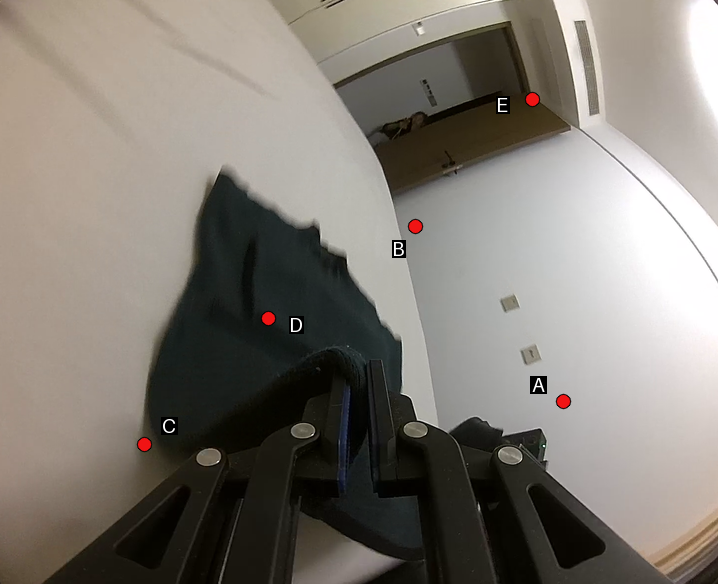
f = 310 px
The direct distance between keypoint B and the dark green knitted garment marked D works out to 2.14 m.
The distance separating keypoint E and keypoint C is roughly 3.58 m.
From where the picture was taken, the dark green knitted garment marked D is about 0.30 m away.
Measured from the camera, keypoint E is 2.33 m away.
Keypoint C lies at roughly 0.14 m from the camera.
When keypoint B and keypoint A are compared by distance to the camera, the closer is keypoint A.
